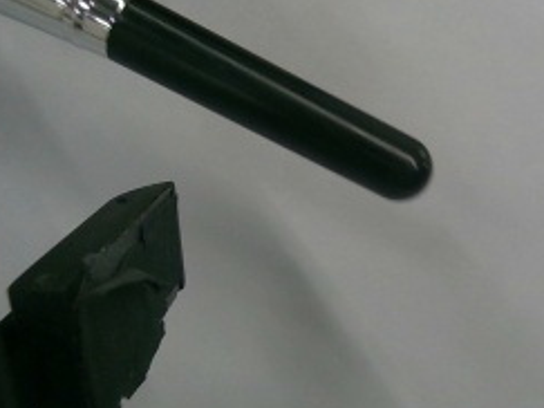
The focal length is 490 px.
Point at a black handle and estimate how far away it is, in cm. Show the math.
Pixel: (157, 43)
Edge pixels: (118, 22), (427, 181)
Apparent span = √((427 - 118)² + (181 - 22)²) = 348 px
Physical span ≈ 7.4 cm
Distance = focal length × physical span / apparent span = 490 × 7.4 / 348 = 10.4 cm
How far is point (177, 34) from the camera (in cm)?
10.5
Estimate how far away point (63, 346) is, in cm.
6.3
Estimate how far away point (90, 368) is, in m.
0.064
